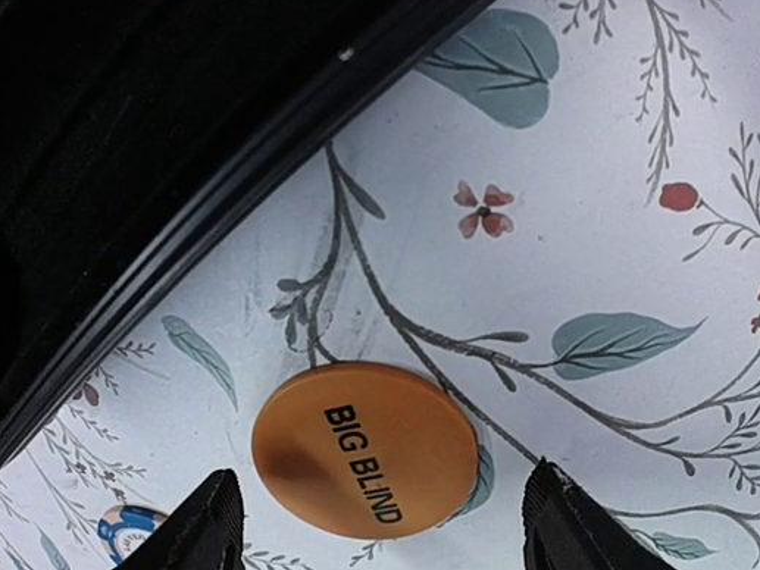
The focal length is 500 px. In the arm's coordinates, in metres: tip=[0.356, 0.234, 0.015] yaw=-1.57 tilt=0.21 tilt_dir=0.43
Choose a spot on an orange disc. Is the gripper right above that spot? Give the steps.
Orange disc: pixel (363, 447)
Spot straight below the gripper: (386, 477)
Gap right in the image ≈ -0.005 m
Gap up in the image ≈ 0.008 m
Image right, in the arm's axes = (cos(yaw), sin(yaw)) = (cos(-1.57), sin(-1.57)) = (0.001, -1.000)
Image up, in the arm's axes = (-sin(yaw), cos(yaw)) = (1.000, 0.001)
Move = gap right * image right + gap up * image up = -0.005 * (0.001, -1.000) + 0.008 * (1.000, 0.001) = (0.008, 0.005) m
New position = tip + move = (0.356, 0.234) + (0.008, 0.005) = (0.364, 0.239) m
Distance to move = sqrt(0.008^2 + 0.005^2) = 0.009 m
Lined up (within 0.02 m)? 0.009 < 0.02, so yes
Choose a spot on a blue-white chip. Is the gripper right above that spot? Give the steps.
Blue-white chip: pixel (125, 526)
Spot straight below the gripper: (386, 477)
Gap right in the image ≈ -0.075 m
Gap up in the image ≈ -0.033 m
Image right, in the arm's axes = (cos(yaw), sin(yaw)) = (cos(-1.57), sin(-1.57)) = (0.001, -1.000)
Image up, in the arm's axes = (-sin(yaw), cos(yaw)) = (1.000, 0.001)
Move = gap right * image right + gap up * image up = -0.075 * (0.001, -1.000) + (-0.033) * (1.000, 0.001) = (-0.033, 0.075) m
New position = tip + move = (0.356, 0.234) + (-0.033, 0.075) = (0.323, 0.309) m
Distance to move = sqrt((-0.033)^2 + 0.075^2) = 0.082 m
Lined up (within 0.02 m)? 0.082 >= 0.02, so no
